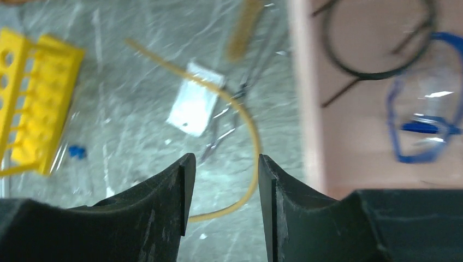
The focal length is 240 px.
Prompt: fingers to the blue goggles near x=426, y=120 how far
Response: Close to 11.0 inches.

